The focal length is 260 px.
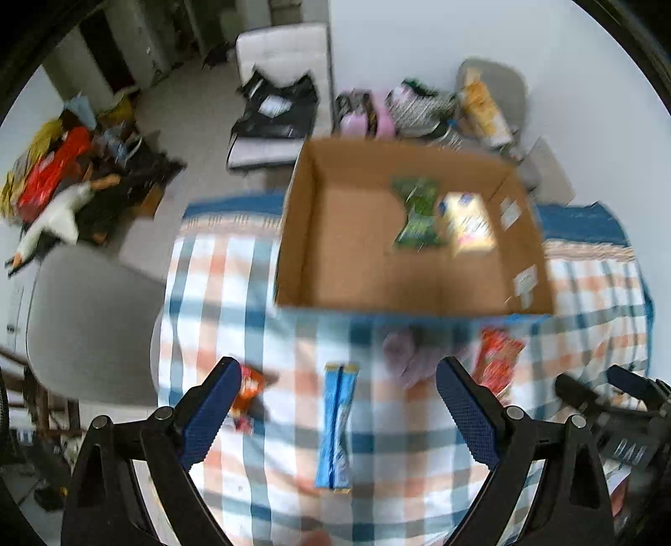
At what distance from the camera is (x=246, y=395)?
278 mm

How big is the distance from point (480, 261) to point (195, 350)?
450 mm

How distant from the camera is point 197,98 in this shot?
6.053ft

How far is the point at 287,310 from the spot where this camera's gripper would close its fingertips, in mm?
118

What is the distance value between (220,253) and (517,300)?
458 millimetres

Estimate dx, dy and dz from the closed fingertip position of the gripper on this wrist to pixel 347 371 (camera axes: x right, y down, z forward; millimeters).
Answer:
(12, 75, 183)

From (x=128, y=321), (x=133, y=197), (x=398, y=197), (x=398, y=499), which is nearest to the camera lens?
(x=398, y=499)

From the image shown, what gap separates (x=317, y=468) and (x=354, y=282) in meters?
0.254

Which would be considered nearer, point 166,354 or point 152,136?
point 166,354

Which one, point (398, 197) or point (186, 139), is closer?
point (398, 197)

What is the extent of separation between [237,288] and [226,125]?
6.284 ft

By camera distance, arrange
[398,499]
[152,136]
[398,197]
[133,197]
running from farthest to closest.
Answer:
[152,136]
[133,197]
[398,197]
[398,499]

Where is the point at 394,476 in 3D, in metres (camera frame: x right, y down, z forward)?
(0.073, 0.249, 0.262)

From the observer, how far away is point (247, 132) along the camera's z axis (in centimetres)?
84.6

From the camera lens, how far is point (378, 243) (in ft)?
1.228

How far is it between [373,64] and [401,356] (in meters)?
1.160

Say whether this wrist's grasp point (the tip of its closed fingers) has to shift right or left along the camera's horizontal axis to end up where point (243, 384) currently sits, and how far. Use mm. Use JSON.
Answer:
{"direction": "left", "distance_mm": 115}

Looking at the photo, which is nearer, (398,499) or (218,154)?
(398,499)

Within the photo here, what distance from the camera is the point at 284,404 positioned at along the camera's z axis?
11.78 inches

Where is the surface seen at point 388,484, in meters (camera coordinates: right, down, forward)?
(0.066, 0.259, 0.258)

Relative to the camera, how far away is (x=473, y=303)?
34.1cm

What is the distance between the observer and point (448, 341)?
32.3 centimetres

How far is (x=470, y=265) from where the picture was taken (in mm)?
362

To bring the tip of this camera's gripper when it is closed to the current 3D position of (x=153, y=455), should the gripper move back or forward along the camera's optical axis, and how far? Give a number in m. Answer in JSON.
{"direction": "back", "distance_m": 0.085}

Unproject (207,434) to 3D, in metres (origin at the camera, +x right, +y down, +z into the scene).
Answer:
(-0.046, 0.053, 0.072)

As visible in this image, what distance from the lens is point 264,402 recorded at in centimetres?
30.0

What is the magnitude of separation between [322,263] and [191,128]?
219.1 cm
